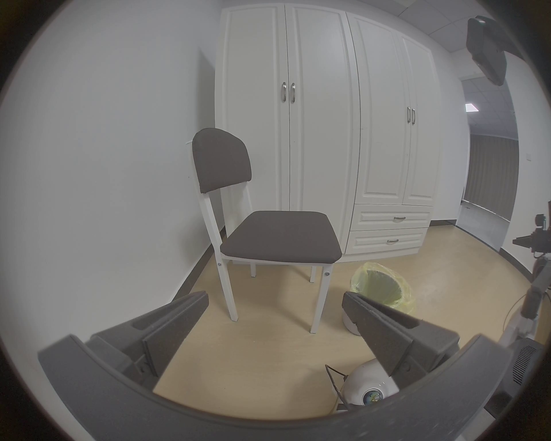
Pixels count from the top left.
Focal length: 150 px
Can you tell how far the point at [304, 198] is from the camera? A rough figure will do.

Approximately 0.83 m.

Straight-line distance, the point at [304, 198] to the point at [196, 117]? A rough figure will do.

Approximately 0.91 m.

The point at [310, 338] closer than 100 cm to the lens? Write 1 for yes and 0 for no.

1

